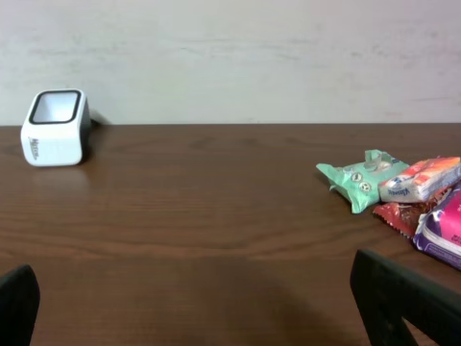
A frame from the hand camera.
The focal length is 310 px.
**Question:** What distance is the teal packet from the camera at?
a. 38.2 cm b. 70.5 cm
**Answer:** a

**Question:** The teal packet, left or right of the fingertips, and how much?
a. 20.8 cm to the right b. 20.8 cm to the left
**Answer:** a

